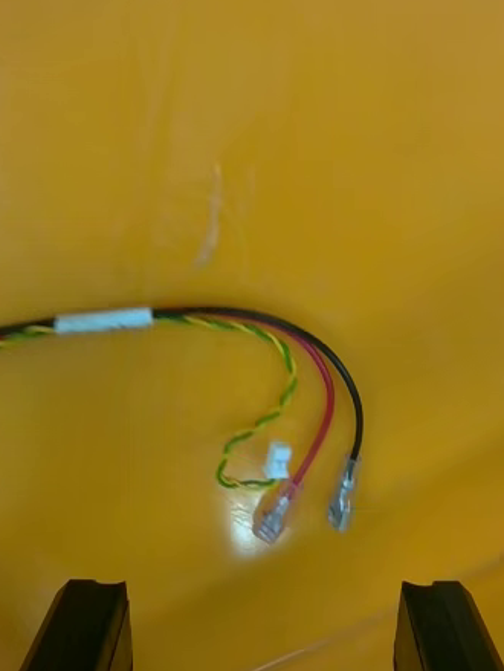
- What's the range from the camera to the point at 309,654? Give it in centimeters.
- About 20.7 centimeters.
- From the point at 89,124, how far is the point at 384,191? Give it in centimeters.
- About 6.9 centimeters.
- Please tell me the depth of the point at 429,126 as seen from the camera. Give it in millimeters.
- About 133 millimeters.
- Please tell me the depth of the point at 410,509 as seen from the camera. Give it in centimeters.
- About 18.0 centimeters.
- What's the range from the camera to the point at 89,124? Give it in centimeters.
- About 13.4 centimeters.
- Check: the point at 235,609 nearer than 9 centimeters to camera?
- No.
